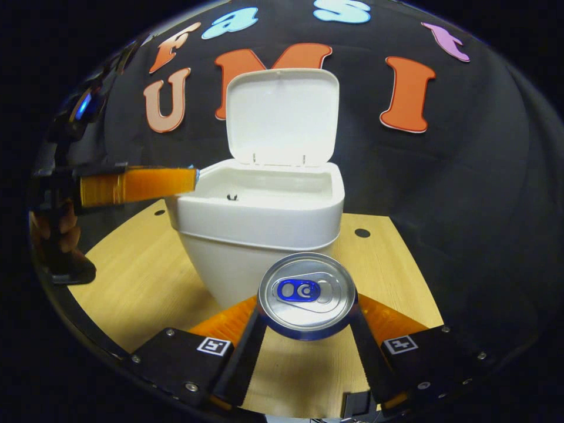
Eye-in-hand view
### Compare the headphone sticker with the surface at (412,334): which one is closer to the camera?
not in frame

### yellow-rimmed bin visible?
nope

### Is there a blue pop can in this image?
yep

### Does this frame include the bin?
yep

